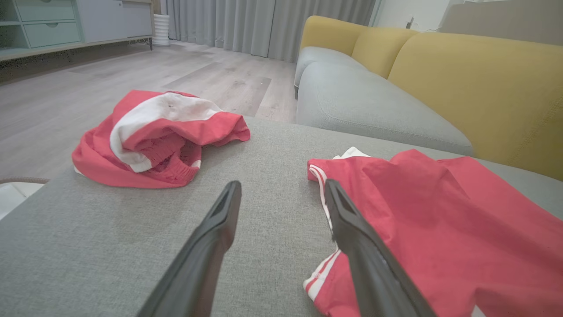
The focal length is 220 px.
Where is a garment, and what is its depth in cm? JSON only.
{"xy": [139, 151], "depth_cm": 20.6}
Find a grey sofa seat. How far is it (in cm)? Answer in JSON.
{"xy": [350, 102], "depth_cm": 73.9}
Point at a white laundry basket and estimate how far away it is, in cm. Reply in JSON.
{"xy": [161, 41], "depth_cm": 280.8}
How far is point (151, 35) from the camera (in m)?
2.475
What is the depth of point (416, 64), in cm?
123.2
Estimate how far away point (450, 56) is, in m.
0.965
